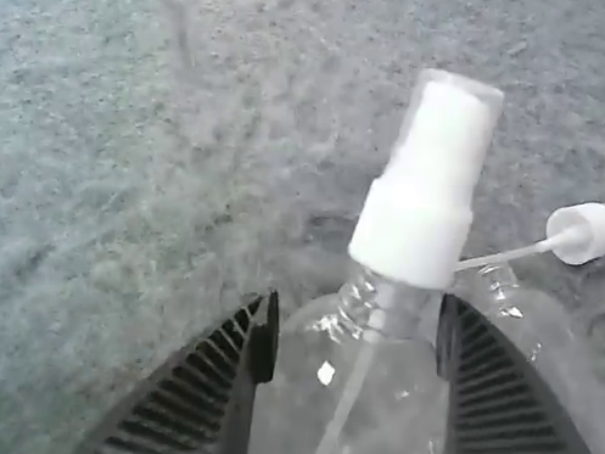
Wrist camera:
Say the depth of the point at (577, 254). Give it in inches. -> Approximately 9.0 inches.
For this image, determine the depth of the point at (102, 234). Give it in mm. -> Around 246 millimeters.
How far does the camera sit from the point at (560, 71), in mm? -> Around 295 millimeters.
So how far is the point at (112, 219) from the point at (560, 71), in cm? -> Somewhere around 24.7 centimeters.
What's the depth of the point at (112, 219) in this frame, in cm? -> 25.0 centimeters from the camera.
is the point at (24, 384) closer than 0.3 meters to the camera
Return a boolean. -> True
